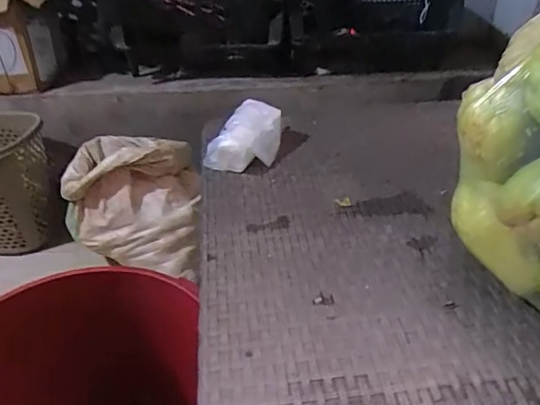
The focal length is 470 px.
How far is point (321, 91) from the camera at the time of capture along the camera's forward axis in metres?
1.660

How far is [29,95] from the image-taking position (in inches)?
56.34

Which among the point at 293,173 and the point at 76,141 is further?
the point at 76,141

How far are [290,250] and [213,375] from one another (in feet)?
0.593

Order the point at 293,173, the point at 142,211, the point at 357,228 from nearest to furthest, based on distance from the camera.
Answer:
the point at 357,228, the point at 293,173, the point at 142,211

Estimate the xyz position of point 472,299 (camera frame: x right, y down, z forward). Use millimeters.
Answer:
(206, 99, 482)

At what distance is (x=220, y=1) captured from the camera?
142.8 centimetres

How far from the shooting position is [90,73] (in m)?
1.887

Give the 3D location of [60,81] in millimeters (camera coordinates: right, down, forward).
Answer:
(-682, -395, 1542)

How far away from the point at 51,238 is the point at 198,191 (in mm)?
475

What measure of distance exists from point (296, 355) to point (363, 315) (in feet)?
0.267

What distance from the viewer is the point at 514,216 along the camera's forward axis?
0.408m

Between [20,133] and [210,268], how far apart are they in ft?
4.004

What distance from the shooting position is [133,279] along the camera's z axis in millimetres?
744

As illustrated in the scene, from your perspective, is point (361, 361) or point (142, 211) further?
point (142, 211)

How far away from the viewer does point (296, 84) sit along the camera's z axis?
5.275ft

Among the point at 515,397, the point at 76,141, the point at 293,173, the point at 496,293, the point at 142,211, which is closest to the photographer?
the point at 515,397

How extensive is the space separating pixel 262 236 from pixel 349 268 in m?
0.113

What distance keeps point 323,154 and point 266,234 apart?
0.185 m

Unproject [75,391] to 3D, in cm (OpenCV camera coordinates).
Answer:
(-30.0, 29.1, 72.9)

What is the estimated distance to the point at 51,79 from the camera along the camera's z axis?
1.467m

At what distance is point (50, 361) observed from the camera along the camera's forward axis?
28.49 inches

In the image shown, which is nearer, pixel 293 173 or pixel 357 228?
pixel 357 228
